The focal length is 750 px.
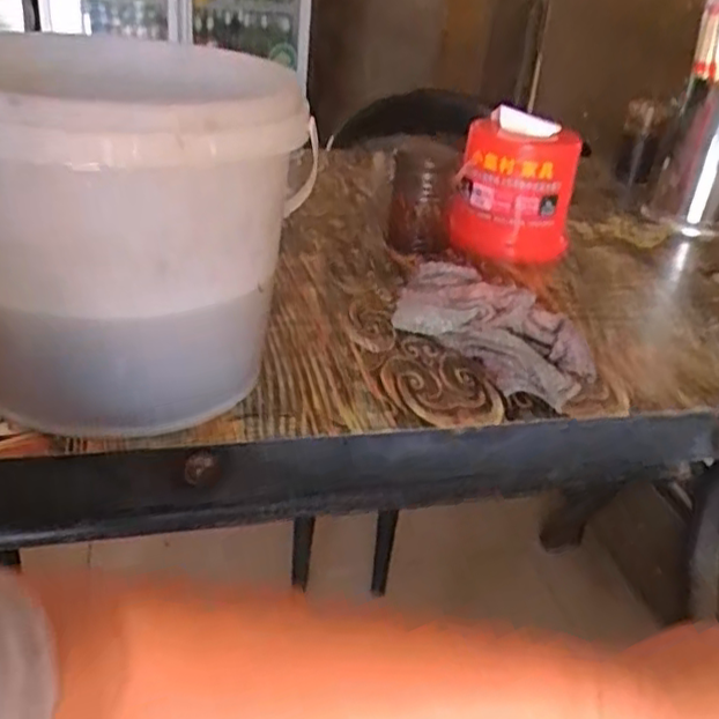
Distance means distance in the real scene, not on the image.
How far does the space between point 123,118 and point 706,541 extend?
3.392 feet

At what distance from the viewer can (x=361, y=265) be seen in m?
0.72

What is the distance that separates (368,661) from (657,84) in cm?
124.8

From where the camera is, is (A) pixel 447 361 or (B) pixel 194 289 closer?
(B) pixel 194 289

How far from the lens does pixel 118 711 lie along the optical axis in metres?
0.26

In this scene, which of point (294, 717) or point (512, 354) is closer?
point (294, 717)

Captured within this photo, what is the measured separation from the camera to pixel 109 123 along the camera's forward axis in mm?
340

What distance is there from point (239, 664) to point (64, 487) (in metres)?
0.20

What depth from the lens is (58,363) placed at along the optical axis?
44.5 cm

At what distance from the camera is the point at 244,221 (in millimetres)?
410

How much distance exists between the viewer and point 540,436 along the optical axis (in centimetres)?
52.2

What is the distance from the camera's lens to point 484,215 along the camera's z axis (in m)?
0.79

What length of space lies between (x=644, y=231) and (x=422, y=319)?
49.1 centimetres

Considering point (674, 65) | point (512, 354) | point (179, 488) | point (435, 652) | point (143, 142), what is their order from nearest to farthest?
point (435, 652) < point (143, 142) < point (179, 488) < point (512, 354) < point (674, 65)

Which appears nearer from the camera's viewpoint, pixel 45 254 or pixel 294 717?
pixel 294 717

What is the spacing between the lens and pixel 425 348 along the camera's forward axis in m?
0.59

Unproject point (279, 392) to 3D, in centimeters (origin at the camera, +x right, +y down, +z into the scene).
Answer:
(-5.5, 2.2, 50.7)

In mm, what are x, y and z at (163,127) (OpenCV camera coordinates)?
(-92, -109, 351)

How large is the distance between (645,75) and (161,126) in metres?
1.14

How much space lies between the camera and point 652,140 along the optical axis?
1.11 meters

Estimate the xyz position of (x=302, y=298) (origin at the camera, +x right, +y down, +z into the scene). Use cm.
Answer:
(-5.0, -5.3, 65.5)

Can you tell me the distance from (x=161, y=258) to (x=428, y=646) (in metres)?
0.24

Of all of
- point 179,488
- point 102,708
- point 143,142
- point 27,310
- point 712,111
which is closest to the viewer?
point 102,708
